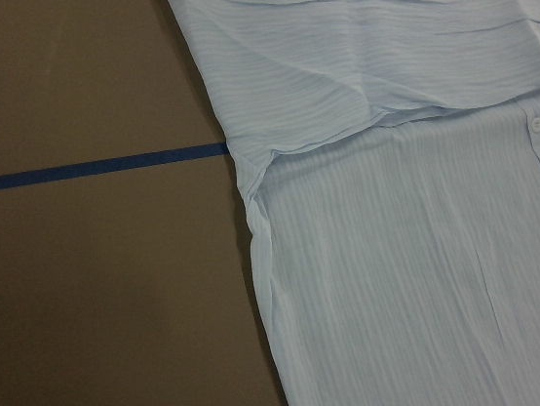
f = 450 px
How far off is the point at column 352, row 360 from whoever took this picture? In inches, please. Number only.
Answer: 12.3
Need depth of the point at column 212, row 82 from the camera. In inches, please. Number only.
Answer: 13.9
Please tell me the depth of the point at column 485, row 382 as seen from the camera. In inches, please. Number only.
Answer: 12.5
